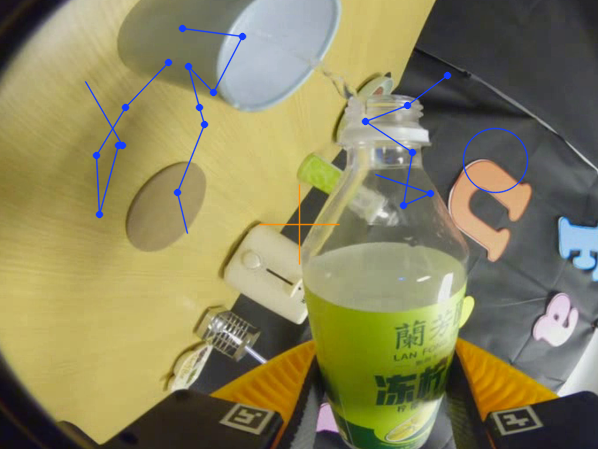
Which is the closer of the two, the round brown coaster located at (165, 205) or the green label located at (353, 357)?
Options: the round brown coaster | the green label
the green label

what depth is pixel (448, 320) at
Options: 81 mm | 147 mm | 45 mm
81 mm

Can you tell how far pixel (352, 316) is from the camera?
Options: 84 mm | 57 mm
84 mm

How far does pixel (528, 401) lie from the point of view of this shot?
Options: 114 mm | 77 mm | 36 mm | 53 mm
53 mm

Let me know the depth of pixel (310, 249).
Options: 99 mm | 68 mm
99 mm

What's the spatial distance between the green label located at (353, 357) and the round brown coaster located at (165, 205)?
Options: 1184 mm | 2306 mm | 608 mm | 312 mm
312 mm

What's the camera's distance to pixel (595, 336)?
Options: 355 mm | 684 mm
684 mm

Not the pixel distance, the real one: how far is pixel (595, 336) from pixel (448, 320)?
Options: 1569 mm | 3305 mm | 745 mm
1569 mm

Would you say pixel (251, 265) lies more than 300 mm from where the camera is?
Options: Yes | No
Yes

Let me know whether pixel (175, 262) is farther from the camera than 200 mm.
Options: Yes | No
Yes

